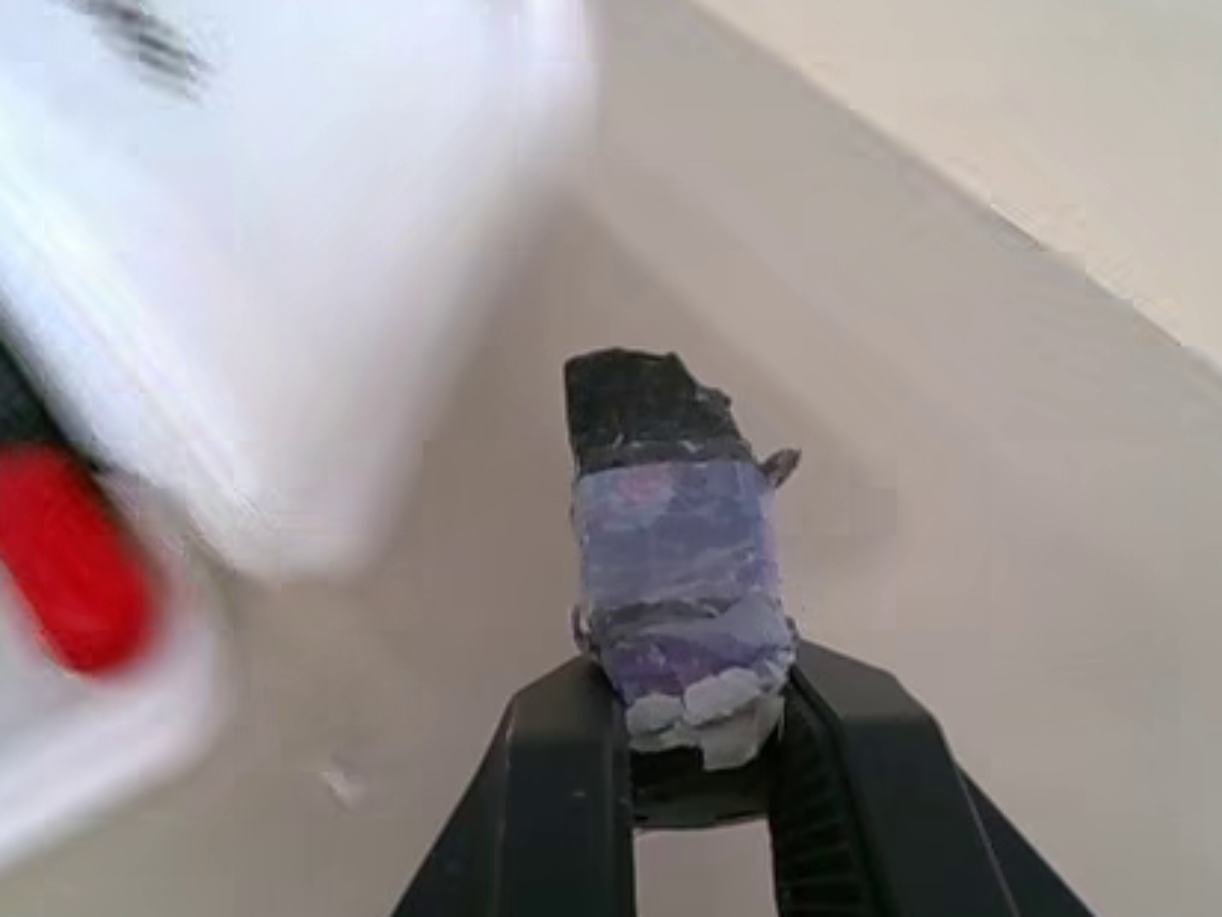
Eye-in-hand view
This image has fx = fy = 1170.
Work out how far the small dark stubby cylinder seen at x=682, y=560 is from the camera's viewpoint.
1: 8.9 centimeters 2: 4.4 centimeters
1

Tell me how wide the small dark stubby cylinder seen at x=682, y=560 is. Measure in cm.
1.5 centimeters

